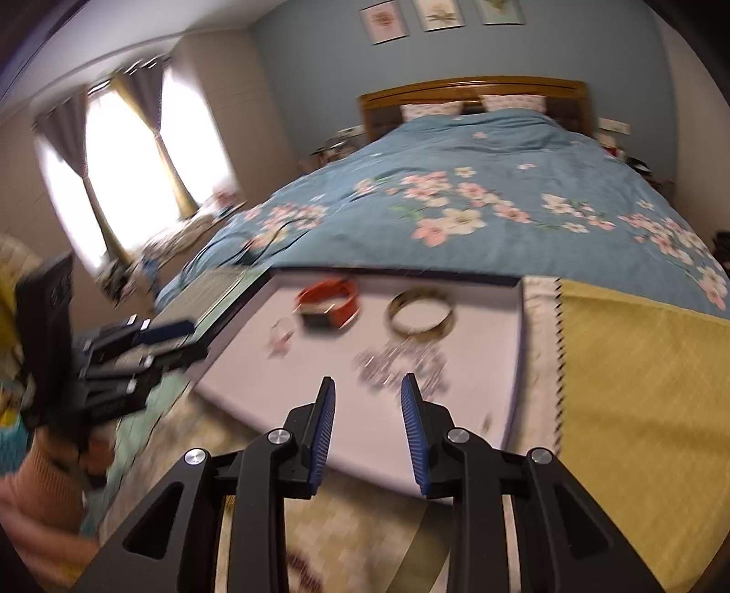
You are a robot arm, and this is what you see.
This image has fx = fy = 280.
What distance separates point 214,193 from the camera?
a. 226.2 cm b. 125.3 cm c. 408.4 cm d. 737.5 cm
a. 226.2 cm
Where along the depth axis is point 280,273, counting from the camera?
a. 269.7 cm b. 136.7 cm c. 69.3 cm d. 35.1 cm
d. 35.1 cm
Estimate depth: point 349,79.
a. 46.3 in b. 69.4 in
b. 69.4 in
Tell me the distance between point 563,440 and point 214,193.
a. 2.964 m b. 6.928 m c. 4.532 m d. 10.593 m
a. 2.964 m
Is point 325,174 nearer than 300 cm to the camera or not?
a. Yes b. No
a. Yes
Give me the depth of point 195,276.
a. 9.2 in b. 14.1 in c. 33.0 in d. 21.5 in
c. 33.0 in
